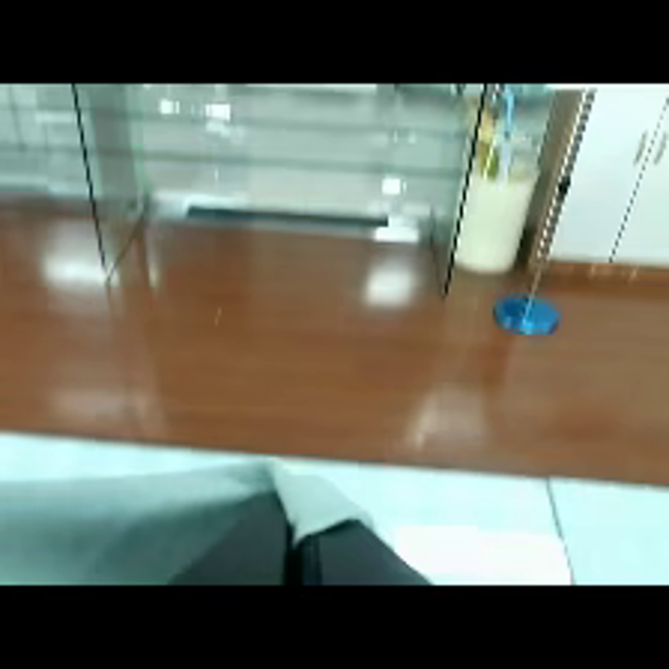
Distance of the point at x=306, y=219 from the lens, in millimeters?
about 1916 millimeters
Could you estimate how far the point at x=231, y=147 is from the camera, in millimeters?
about 1805 millimeters
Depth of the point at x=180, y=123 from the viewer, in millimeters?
about 1778 millimeters
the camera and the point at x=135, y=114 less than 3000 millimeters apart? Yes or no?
yes
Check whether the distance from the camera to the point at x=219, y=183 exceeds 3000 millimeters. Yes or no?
no
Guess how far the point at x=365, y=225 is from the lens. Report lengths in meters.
about 1.910 meters
